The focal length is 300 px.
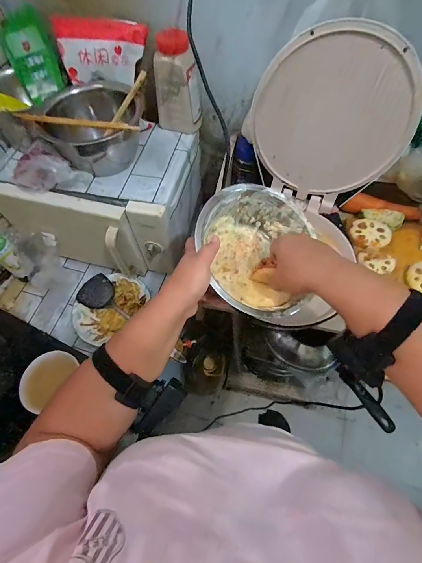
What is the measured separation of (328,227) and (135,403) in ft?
1.622

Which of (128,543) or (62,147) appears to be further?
(62,147)

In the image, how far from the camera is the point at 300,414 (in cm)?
138.0

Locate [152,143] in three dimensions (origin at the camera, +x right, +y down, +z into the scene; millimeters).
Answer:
(-138, -326, 702)

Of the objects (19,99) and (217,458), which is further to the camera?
(19,99)

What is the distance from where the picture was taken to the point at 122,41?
60.7cm

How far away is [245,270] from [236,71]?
18.22 inches

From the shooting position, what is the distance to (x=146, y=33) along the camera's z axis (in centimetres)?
60.9

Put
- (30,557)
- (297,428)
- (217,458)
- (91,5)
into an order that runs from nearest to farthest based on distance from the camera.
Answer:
(30,557) < (217,458) < (91,5) < (297,428)

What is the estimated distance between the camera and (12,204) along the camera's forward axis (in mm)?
704

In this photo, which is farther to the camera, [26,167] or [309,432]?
[309,432]

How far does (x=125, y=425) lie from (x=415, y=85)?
0.644 metres

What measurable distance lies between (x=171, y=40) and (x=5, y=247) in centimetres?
58.5

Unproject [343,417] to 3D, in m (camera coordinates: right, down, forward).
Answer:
(0.568, 0.579, 1.268)

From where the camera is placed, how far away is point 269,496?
0.288m

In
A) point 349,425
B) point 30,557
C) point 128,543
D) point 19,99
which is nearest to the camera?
point 30,557

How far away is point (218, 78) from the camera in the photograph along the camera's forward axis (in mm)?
658

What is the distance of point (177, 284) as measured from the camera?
0.378m

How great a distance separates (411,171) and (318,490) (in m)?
0.564

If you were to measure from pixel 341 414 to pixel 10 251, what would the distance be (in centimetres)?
134.8

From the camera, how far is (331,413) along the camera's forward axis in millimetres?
1304

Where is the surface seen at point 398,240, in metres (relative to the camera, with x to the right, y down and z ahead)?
(0.405, -0.089, 0.639)

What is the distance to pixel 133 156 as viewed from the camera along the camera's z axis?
674 mm
